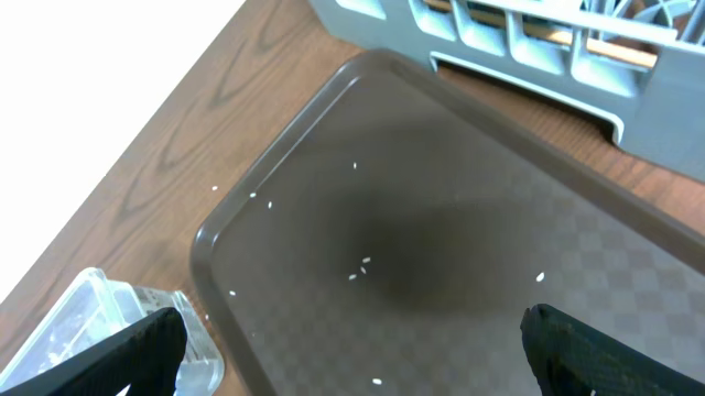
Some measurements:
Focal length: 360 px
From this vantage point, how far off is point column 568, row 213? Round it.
24cm.
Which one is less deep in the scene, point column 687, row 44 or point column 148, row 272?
Point column 687, row 44.
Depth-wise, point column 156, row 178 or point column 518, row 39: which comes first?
Point column 518, row 39.
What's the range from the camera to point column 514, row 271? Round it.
25cm.
